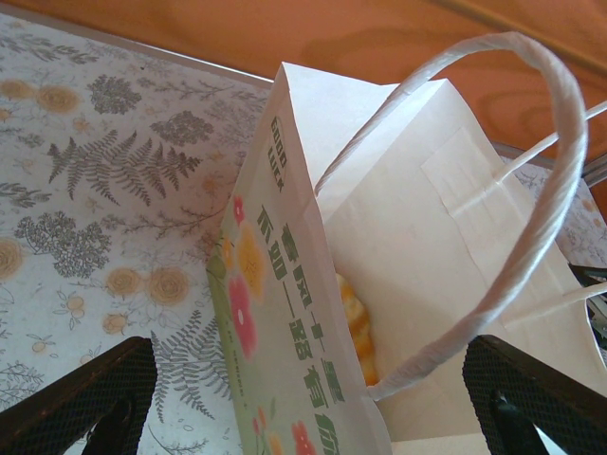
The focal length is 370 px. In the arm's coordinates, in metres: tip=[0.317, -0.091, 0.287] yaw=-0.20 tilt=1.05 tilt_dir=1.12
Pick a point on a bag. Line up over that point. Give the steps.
Bag: pixel (413, 213)
Spot straight below the gripper: (182, 418)
Gap right in the picture ≈ 0.120 m
Gap up in the picture ≈ 0.125 m
Picture right, in the arm's axes = (cos(yaw), sin(yaw)) = (cos(-0.20), sin(-0.20)) = (0.980, -0.199)
Picture up, in the arm's axes = (-sin(yaw), cos(yaw)) = (0.199, 0.980)
Move = gap right * picture right + gap up * picture up = 0.120 * (0.980, -0.199) + 0.125 * (0.199, 0.980) = (0.142, 0.099) m
New position = tip + move = (0.317, -0.091) + (0.142, 0.099) = (0.459, 0.008) m
Length of the move = sqrt(0.142^2 + 0.099^2) = 0.173 m
Lined up to begin with (within 0.02 m)? 0.173 >= 0.02, so no
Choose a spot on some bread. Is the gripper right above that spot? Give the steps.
Bread: pixel (357, 315)
Spot straight below the gripper: (182, 418)
Gap right in the picture ≈ 0.117 m
Gap up in the picture ≈ 0.075 m
Picture right, in the arm's axes = (cos(yaw), sin(yaw)) = (cos(-0.20), sin(-0.20)) = (0.980, -0.199)
Picture up, in the arm's axes = (-sin(yaw), cos(yaw)) = (0.199, 0.980)
Move = gap right * picture right + gap up * picture up = 0.117 * (0.980, -0.199) + 0.075 * (0.199, 0.980) = (0.130, 0.050) m
New position = tip + move = (0.317, -0.091) + (0.130, 0.050) = (0.447, -0.041) m
Length of the move = sqrt(0.130^2 + 0.050^2) = 0.139 m
Lined up (within 0.02 m)? 0.139 >= 0.02, so no
